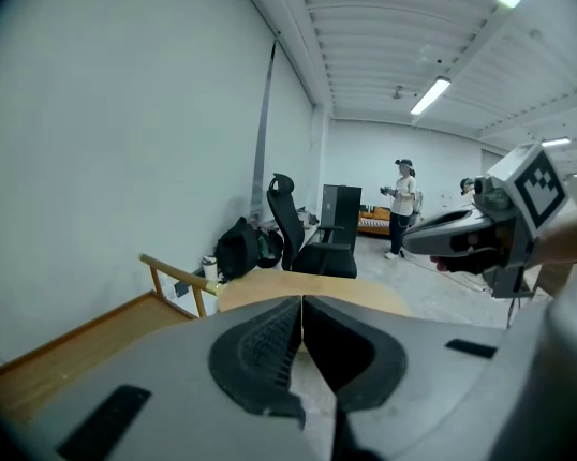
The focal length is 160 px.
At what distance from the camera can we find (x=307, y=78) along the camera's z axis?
1.693 meters

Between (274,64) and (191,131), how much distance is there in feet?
4.042

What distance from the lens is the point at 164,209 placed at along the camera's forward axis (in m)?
0.650

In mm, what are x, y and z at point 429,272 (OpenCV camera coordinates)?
(1937, 649, 1774)

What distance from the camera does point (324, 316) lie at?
0.088m

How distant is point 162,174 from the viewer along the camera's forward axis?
0.602 metres

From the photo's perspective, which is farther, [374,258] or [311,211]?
[311,211]

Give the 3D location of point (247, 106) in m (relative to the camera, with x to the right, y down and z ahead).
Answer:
(-0.329, -0.916, 0.995)

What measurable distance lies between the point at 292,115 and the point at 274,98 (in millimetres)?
514

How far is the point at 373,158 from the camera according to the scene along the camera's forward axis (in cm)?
303.7

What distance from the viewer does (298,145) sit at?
2.117m

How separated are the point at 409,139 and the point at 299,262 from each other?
3751mm

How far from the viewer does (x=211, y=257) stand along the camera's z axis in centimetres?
90.3

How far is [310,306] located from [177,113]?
0.924 metres

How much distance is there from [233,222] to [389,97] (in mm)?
3373

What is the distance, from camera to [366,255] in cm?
236.4

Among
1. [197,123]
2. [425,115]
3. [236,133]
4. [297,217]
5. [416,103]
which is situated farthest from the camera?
[425,115]

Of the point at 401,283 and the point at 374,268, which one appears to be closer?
the point at 401,283

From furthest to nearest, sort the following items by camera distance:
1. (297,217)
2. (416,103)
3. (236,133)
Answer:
(416,103), (297,217), (236,133)

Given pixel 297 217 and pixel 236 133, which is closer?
pixel 236 133

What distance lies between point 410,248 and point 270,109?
1651 millimetres

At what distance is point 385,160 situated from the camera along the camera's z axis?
117.27 inches

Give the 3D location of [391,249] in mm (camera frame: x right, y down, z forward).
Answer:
(1689, 343, 2366)
